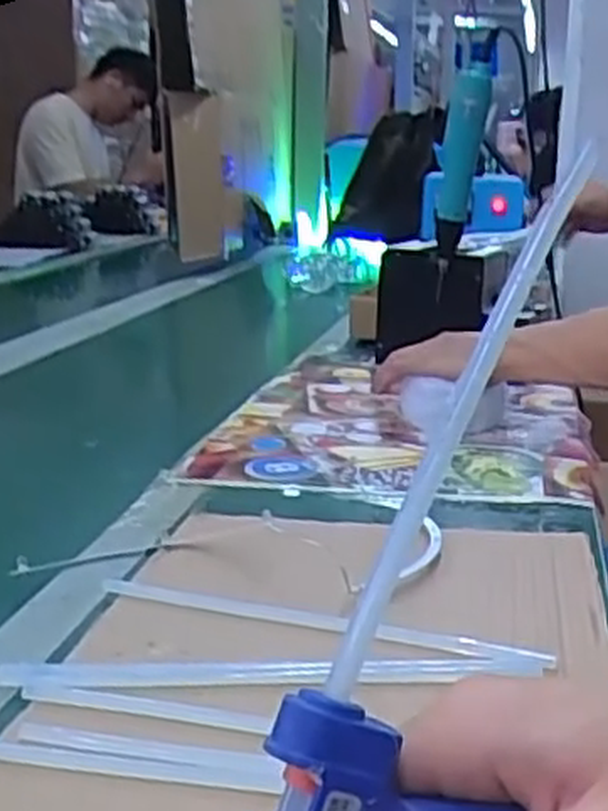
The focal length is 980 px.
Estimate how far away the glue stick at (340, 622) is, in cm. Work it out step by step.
Opposite edges: (104, 586), (557, 661)
True span ≈ 25.1 cm
Span in the image = √((557 − 104)² + (661 − 586)²) = 459 px
Depth = focal length × true span ÷ span in the image = 980 × 25.1 ÷ 459 = 53.6 cm
